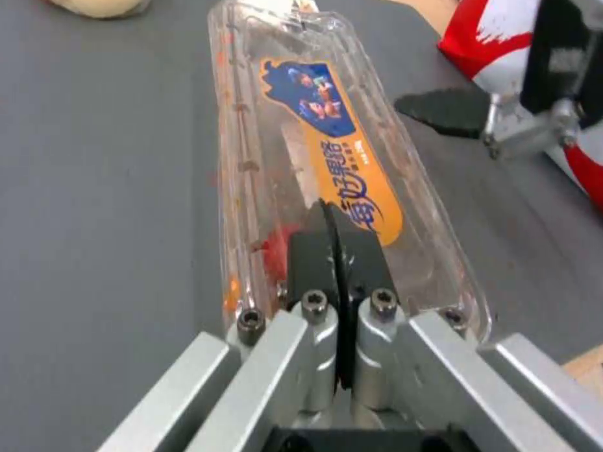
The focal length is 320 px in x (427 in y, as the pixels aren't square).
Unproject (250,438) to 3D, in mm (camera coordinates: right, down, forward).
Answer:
(-10, 31, 61)

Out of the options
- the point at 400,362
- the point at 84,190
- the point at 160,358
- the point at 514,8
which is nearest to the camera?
the point at 400,362

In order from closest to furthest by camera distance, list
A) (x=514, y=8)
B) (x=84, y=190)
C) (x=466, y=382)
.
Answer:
(x=466, y=382), (x=84, y=190), (x=514, y=8)

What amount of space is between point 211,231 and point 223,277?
20 mm

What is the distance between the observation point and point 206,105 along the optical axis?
196mm

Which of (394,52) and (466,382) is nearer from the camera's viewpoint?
(466,382)

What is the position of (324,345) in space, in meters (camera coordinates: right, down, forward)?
(0.007, 0.026, 0.092)

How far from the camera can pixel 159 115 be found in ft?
0.59

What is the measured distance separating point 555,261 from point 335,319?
21.0 centimetres

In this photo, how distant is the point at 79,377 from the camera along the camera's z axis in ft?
0.34

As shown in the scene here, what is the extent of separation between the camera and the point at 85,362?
0.351ft

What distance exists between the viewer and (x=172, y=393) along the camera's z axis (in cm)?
6.9

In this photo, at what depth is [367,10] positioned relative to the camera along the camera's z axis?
377 millimetres

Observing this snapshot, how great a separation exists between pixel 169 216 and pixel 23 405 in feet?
0.24

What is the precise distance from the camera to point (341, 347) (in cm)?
10.6

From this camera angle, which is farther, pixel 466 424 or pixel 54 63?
pixel 54 63

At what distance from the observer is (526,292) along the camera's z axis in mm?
194

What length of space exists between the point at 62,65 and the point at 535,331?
291 millimetres

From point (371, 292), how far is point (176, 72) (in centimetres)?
17.1

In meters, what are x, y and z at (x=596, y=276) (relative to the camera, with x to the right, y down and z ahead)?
(0.210, 0.027, 0.226)

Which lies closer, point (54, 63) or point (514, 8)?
point (54, 63)

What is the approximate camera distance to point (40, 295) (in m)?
0.11

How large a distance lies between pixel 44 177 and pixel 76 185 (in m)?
0.01
